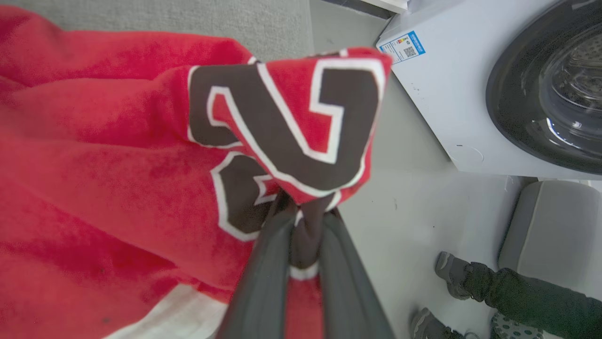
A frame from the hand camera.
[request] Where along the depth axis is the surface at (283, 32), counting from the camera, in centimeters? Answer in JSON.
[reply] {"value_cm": 16.2}
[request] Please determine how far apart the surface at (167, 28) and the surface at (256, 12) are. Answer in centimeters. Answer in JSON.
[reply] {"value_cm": 5.8}
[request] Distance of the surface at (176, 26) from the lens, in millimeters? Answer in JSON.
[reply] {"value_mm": 122}
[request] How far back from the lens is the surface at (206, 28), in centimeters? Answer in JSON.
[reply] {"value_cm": 13.0}
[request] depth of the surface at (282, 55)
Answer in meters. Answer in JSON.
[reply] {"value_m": 0.162}
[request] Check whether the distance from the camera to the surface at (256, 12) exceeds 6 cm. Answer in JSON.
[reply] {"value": true}
